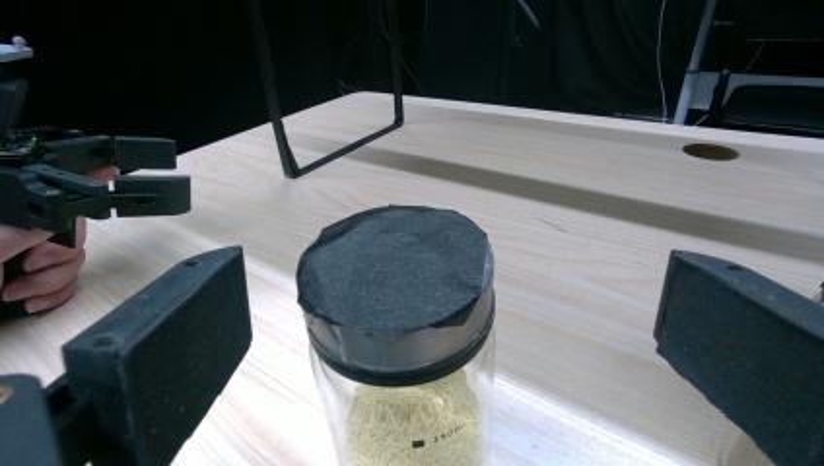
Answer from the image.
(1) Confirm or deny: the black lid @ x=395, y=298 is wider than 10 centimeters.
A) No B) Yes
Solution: A
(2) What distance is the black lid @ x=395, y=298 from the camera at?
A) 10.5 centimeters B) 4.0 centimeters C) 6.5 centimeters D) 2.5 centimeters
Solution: A
